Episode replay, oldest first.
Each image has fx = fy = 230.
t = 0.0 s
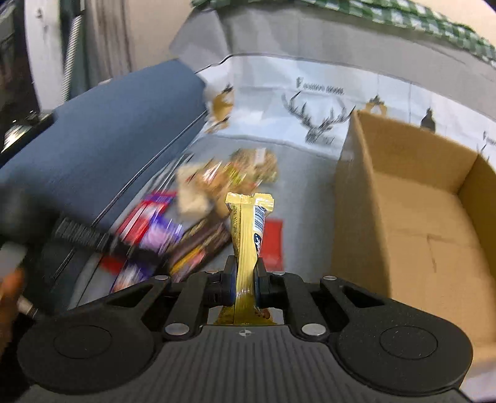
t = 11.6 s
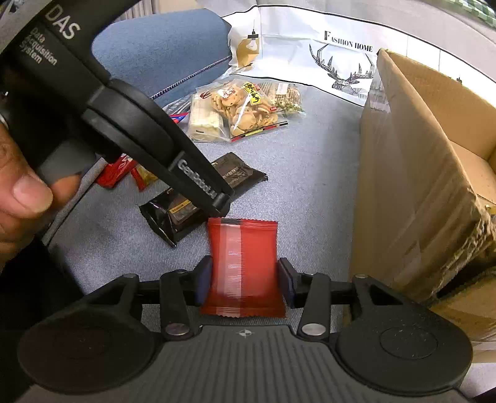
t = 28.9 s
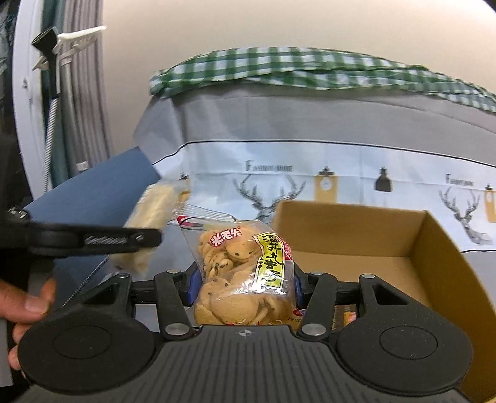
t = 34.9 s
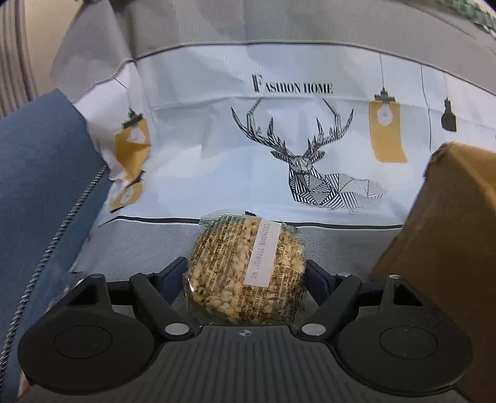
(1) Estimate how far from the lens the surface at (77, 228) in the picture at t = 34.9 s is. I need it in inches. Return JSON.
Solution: {"answer_in": 8.6}
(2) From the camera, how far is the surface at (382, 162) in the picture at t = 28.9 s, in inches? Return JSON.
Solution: {"answer_in": 21.7}
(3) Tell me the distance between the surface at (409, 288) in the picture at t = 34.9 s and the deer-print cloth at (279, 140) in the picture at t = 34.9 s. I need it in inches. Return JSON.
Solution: {"answer_in": 11.5}
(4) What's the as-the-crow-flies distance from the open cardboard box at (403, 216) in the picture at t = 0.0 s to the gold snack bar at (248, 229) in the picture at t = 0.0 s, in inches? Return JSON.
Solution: {"answer_in": 10.6}
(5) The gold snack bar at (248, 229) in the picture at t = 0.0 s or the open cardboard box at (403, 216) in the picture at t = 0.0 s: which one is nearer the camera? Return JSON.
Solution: {"answer": "gold snack bar"}
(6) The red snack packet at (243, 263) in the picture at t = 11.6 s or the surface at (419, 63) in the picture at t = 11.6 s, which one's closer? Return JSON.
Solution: {"answer": "red snack packet at (243, 263) in the picture at t = 11.6 s"}
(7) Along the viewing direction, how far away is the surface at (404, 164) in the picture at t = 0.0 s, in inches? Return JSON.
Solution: {"answer_in": 13.1}
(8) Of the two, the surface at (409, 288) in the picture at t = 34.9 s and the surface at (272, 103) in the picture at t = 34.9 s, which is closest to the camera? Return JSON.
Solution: {"answer": "surface at (409, 288) in the picture at t = 34.9 s"}
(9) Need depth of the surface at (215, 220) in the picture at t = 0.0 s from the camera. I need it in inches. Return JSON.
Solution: {"answer_in": 11.2}
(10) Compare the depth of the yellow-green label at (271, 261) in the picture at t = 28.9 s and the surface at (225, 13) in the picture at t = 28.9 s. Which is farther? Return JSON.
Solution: {"answer": "surface at (225, 13) in the picture at t = 28.9 s"}
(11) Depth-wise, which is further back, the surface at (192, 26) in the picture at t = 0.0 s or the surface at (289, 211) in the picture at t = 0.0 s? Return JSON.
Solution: {"answer": "surface at (192, 26) in the picture at t = 0.0 s"}
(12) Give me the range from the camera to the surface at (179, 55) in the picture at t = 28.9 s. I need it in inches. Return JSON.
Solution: {"answer_in": 27.7}
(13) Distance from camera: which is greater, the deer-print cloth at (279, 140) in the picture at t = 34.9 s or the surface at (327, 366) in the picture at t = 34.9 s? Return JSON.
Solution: {"answer": "deer-print cloth at (279, 140) in the picture at t = 34.9 s"}
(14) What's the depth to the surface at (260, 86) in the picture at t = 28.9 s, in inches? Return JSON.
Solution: {"answer_in": 22.4}
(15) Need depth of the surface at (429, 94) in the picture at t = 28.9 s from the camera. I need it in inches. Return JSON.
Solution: {"answer_in": 18.4}
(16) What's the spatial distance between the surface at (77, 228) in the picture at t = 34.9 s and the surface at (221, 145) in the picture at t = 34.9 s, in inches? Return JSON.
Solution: {"answer_in": 9.0}
